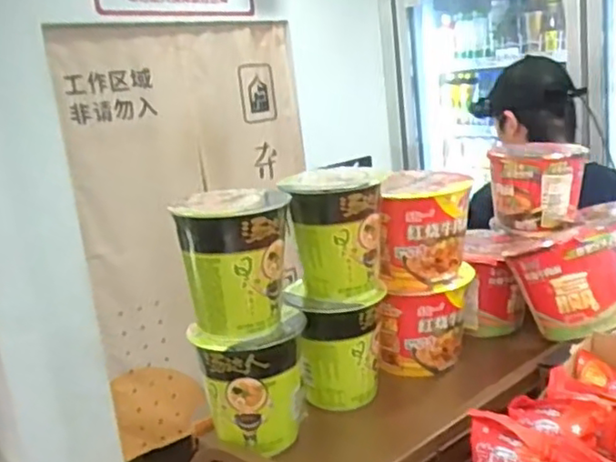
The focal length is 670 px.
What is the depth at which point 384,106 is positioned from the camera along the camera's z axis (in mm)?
2597

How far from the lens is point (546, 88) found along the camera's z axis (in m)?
1.558

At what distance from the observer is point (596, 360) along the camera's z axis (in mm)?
617

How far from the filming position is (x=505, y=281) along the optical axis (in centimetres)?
83.1

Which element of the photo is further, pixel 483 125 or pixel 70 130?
pixel 483 125

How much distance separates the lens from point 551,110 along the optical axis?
1568 mm

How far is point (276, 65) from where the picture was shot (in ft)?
7.737

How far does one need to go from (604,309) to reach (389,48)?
80.13 inches

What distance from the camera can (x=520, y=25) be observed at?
238.8cm

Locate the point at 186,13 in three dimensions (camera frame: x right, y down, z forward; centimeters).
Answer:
(-40.5, -72.5, 225.1)

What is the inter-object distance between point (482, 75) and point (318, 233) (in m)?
2.042

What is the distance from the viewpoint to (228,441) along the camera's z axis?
651 millimetres

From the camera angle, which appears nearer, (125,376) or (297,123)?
(125,376)

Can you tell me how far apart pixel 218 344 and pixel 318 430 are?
18.9cm

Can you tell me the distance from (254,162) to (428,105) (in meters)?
0.773

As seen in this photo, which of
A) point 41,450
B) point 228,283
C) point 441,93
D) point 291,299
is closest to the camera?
point 228,283

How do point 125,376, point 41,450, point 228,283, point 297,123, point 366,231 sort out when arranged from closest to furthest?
point 228,283 < point 366,231 < point 41,450 < point 125,376 < point 297,123

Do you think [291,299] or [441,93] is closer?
[291,299]

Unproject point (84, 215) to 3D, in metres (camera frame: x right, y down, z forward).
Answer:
(-0.599, -0.040, 1.827)

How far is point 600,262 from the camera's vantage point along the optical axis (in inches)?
27.78

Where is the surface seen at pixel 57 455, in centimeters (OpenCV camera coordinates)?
(-56.4, 50.7, 154.1)

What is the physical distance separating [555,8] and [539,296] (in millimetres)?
1850

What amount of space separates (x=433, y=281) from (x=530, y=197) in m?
0.247
